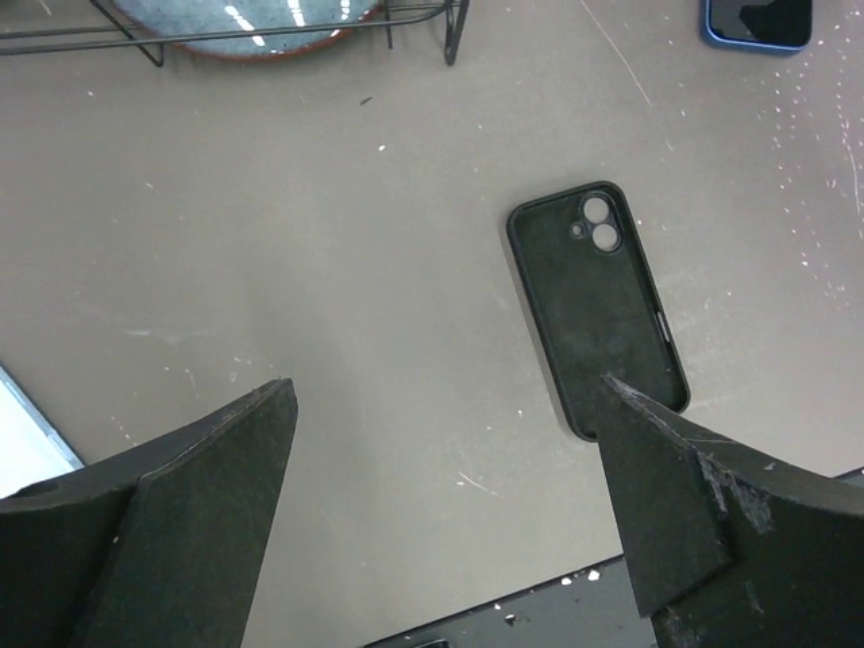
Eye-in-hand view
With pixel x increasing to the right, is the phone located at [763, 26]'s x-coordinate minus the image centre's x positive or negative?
positive

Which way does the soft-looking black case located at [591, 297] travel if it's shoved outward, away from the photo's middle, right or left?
right

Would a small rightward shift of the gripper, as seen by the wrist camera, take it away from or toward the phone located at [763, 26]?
toward

